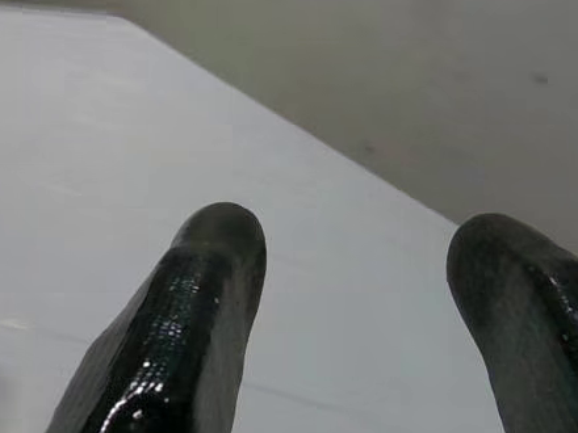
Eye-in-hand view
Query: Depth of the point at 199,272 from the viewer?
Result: ~7.2 centimeters
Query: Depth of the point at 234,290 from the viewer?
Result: ~7.7 centimeters
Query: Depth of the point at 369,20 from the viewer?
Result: ~77.8 centimeters
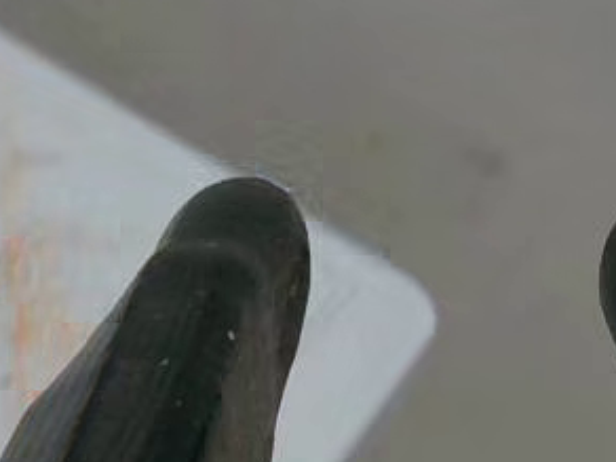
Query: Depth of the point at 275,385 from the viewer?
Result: ~8.7 centimeters
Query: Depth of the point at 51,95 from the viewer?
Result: ~32.4 centimeters
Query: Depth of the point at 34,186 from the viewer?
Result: ~27.9 centimeters
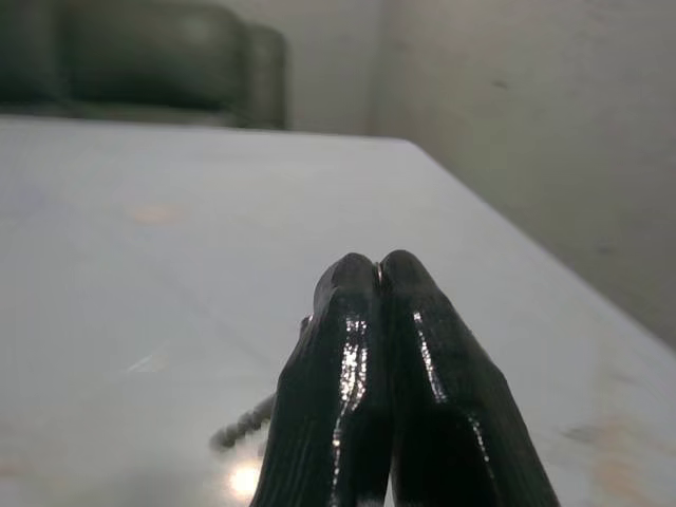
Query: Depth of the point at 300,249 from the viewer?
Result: ~38.0 centimeters
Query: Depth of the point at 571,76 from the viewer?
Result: ~77.1 centimeters
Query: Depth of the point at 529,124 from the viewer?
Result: ~81.1 centimeters
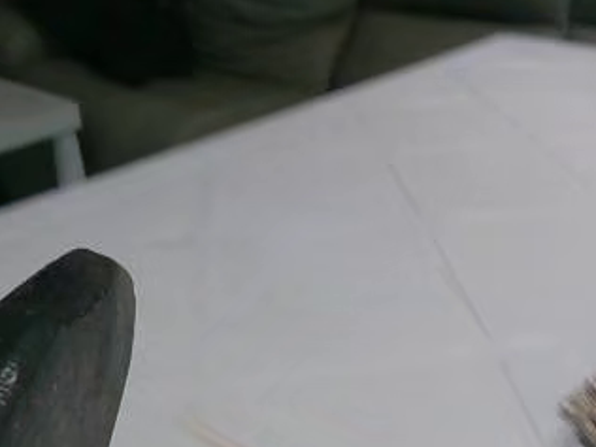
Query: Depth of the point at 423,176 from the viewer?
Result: ~45.1 centimeters
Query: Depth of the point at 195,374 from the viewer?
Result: ~26.1 centimeters
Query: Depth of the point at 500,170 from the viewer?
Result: ~46.6 centimeters
